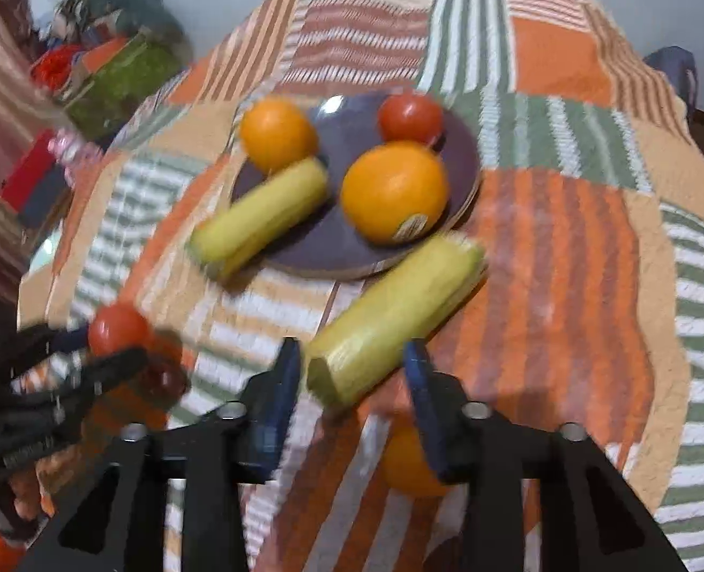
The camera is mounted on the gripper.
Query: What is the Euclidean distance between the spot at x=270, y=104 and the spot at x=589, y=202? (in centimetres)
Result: 23.7 cm.
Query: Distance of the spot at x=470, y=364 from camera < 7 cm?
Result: Nope.
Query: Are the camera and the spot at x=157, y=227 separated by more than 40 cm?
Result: Nope.
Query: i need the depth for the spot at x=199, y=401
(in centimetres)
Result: 17.7 cm.
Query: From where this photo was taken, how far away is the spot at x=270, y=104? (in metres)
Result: 0.214 m.
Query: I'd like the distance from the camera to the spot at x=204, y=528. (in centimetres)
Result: 4.4 cm.
